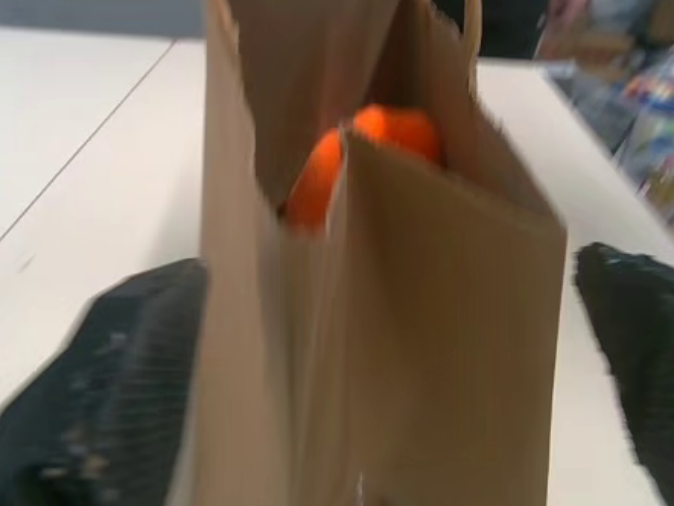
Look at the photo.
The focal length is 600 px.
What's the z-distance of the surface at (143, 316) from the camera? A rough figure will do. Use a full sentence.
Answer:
The photo places the surface at (143, 316) at a depth of 8cm.
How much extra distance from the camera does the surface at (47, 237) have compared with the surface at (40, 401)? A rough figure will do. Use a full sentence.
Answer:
Along the optical axis, the surface at (47, 237) is offset behind the surface at (40, 401) by 30cm.
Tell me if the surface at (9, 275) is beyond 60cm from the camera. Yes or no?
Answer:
No.
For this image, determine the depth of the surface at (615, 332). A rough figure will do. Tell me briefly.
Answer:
The surface at (615, 332) lies at roughly 9cm from the camera.
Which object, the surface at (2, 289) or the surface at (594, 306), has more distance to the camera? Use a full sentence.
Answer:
Looking at the surface at (2, 289) and the surface at (594, 306), the one further back is the surface at (2, 289).
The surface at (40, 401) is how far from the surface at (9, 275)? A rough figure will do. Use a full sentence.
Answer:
The distance of the surface at (9, 275) from the surface at (40, 401) is about 30cm.
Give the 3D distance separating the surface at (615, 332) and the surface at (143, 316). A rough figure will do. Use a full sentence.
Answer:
A string stretched from the surface at (615, 332) to the surface at (143, 316) would measure 7cm.
